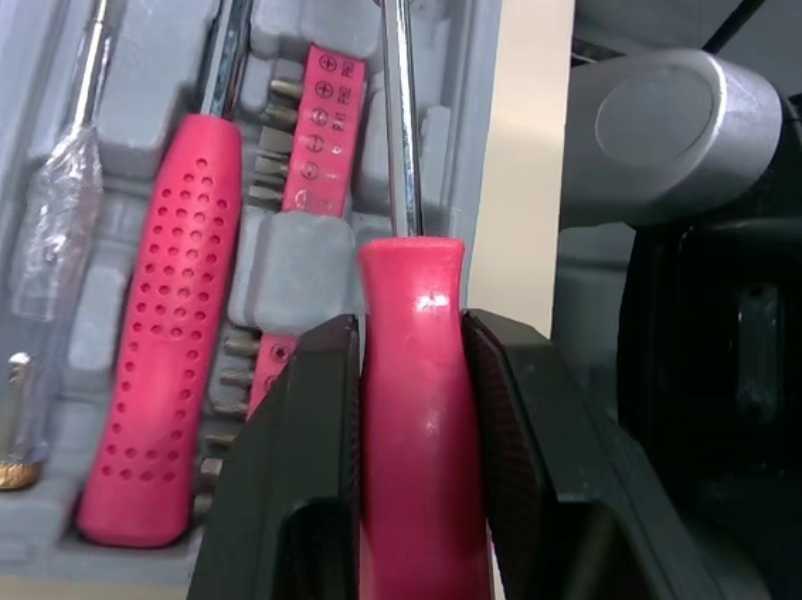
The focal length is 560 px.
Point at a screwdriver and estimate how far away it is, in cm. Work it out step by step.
Position in the image: (136, 501)
Edges: (143, 235), (233, 256)
Span in pixels = √((233 - 143)² + (256 - 235)²) = 92 px
Actual span ≈ 2.2 cm
Depth = focal length · actual span / span in pixels = 560 · 2.2 / 92 = 13.4 cm
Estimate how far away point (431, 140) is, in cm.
15.3
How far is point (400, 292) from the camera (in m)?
0.089
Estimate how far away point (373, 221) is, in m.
0.153
